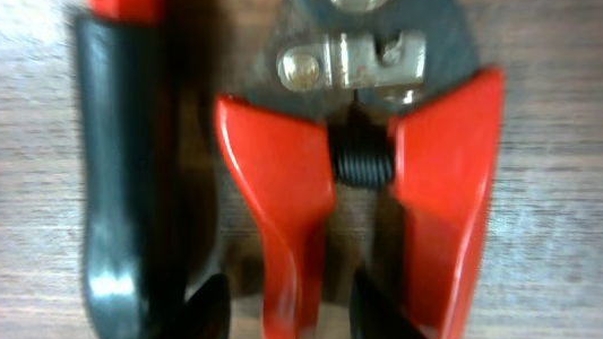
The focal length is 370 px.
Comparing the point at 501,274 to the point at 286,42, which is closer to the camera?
the point at 286,42

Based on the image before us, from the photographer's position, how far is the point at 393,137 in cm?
6.7

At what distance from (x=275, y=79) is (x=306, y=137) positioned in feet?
0.042

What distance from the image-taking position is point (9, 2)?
2.77 inches

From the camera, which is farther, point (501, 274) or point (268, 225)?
point (501, 274)

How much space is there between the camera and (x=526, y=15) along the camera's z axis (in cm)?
7.0

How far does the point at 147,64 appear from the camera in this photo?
0.063 metres

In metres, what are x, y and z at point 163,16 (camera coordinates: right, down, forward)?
(-0.026, -0.028, 0.066)

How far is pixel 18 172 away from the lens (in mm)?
87

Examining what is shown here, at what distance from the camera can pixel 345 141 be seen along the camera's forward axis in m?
0.069

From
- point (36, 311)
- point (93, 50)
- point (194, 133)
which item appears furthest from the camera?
point (36, 311)

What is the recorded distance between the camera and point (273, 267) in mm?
74

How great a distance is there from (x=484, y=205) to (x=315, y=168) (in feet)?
0.105

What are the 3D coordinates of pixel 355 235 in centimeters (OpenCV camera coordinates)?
(1.3, 1.6, 9.2)

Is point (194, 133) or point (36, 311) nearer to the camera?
point (194, 133)

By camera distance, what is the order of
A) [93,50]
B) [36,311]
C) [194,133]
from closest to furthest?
[93,50], [194,133], [36,311]

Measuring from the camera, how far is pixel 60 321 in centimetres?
10.7

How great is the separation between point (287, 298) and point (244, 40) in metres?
0.054

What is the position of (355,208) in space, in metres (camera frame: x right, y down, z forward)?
(0.013, 0.009, 0.089)

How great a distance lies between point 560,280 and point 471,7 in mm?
73

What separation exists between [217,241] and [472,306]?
0.070m

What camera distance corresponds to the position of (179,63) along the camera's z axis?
0.074 m

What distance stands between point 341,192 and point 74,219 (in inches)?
2.68
